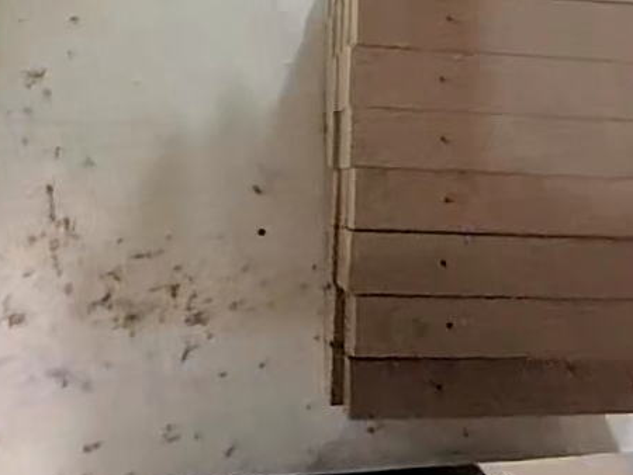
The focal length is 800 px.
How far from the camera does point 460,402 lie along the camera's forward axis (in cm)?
37.1

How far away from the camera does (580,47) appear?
0.349 metres

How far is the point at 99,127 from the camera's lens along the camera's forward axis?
15.98 inches

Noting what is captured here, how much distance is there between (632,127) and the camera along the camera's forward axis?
353 mm

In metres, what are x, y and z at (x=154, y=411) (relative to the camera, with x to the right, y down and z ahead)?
(-0.082, 0.086, 0.421)

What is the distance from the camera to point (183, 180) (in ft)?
1.352

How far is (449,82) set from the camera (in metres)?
0.343

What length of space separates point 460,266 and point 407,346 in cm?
4.2

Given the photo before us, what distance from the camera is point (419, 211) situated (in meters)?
0.344

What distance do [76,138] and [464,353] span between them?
8.52 inches

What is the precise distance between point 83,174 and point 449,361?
0.201 m

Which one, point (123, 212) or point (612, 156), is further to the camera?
point (123, 212)

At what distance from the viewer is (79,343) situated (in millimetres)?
416

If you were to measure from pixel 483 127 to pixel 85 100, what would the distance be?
200 millimetres

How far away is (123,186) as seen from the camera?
41.0cm

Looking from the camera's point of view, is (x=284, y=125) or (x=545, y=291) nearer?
(x=545, y=291)

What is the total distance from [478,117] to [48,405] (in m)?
0.255

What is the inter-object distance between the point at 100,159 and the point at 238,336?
0.114m

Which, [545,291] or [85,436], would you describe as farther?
[85,436]

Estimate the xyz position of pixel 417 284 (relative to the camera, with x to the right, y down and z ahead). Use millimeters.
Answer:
(43, 20, 348)

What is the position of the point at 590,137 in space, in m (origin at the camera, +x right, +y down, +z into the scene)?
(0.122, -0.045, 0.354)
